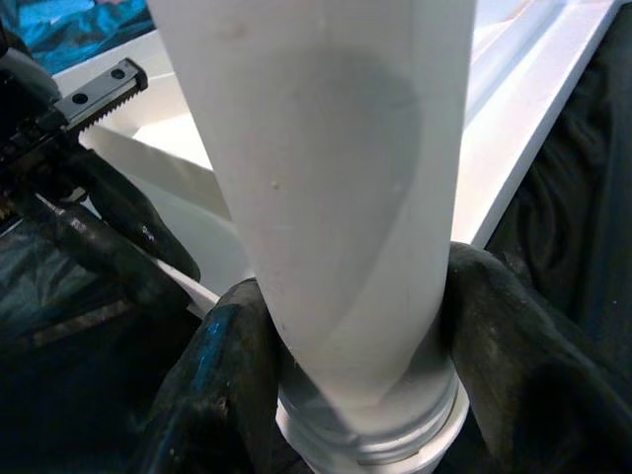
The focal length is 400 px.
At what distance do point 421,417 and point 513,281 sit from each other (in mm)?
35

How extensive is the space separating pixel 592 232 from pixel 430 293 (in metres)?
0.204

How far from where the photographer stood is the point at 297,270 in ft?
0.199

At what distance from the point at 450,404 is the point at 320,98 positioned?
7.2 cm

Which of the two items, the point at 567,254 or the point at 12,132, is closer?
the point at 12,132

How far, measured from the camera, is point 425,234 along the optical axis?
2.37 inches

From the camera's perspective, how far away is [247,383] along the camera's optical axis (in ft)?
0.206

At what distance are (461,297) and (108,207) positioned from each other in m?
0.133

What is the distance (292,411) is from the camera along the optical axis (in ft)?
0.288

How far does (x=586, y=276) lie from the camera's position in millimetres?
203

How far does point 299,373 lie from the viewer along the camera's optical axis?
0.079 m

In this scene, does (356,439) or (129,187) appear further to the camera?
(129,187)

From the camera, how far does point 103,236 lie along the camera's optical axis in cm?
13.9

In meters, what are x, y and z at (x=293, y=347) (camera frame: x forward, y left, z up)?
(0.073, 0.004, -0.021)

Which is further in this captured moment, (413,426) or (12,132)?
(12,132)

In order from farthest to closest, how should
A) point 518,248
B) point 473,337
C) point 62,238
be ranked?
point 518,248, point 62,238, point 473,337

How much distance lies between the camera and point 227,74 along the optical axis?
0.170 feet

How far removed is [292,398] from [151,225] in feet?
0.317

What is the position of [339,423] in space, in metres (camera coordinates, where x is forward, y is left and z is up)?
(0.084, -0.005, -0.040)

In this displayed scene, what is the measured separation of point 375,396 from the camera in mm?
79

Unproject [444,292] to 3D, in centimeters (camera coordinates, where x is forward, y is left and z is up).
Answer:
(7.7, -2.5, -1.2)

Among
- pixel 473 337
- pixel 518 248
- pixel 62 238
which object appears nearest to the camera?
pixel 473 337

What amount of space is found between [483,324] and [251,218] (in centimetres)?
4.1
